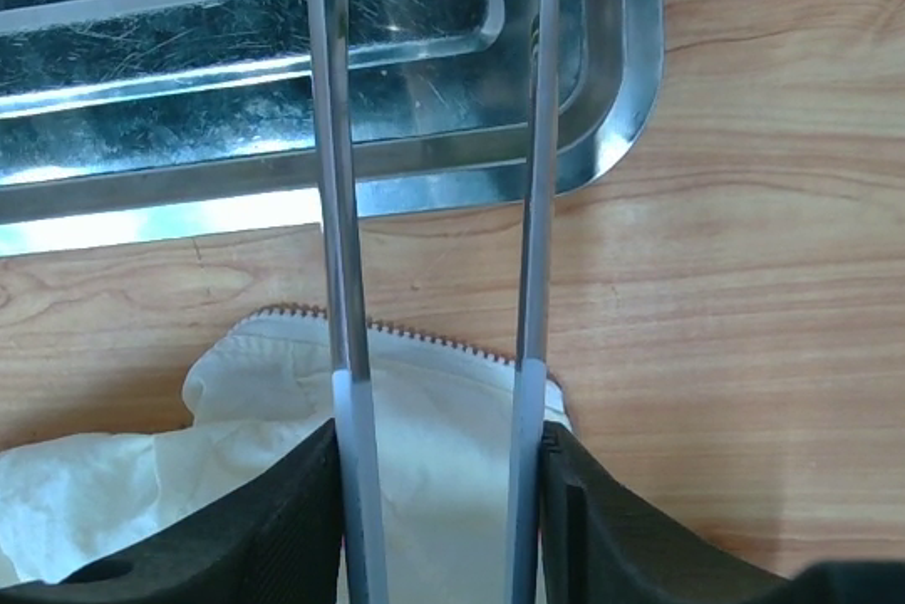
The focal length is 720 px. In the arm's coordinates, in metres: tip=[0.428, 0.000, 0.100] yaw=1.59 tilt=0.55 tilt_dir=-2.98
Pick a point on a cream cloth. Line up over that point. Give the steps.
Cream cloth: at (10, 522)
Going straight down, the gripper lands at: (480, 321)
Error right in the picture ≈ -0.125 m
Error up in the picture ≈ -0.045 m
Picture right, in the arm's axes = (cos(yaw), sin(yaw)) = (cos(1.59), sin(1.59)) = (-0.019, 1.000)
Picture up, in the arm's axes = (-sin(yaw), cos(yaw)) = (-1.000, -0.019)
Move = error right × picture right + error up × picture up = -0.125 × (-0.019, 1.000) + (-0.045) × (-1.000, -0.019) = (0.047, -0.124) m
Target = tip + move = (0.428, 0.000) + (0.047, -0.124) = (0.475, -0.124) m
Distance to move = √(0.047² + (-0.124)²) = 0.133 m
Lined up already (within 0.02 m)? 0.133 ≥ 0.02, so no
